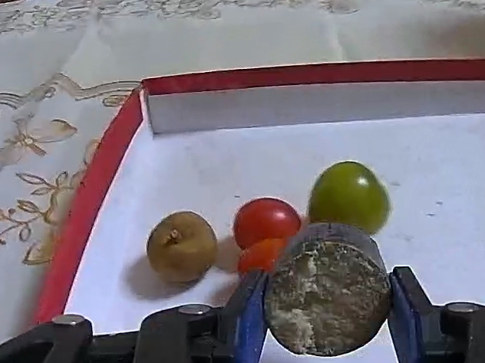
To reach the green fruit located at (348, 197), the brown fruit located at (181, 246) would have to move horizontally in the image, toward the right.
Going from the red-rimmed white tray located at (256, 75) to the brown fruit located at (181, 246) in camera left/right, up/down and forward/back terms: 0.017 meters left, 0.078 meters down and 0.100 meters back.
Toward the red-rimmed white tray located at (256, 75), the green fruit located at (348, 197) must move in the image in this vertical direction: up.
